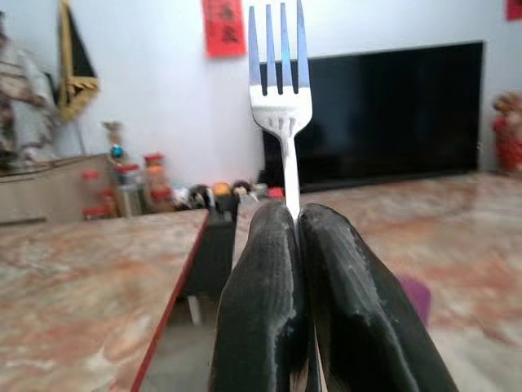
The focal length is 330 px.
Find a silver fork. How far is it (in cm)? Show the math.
Pixel: (283, 113)
Endpoints: (253, 115), (311, 109)
Span in the image = √((311 − 253)² + (115 − 109)²) = 58 px
True span ≈ 2.2 cm
Distance from the camera = focal length × true span / span in the image = 330 × 2.2 / 58 = 12.5 cm
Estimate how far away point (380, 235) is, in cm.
73.2
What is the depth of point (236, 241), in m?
0.80
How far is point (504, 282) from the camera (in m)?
0.51
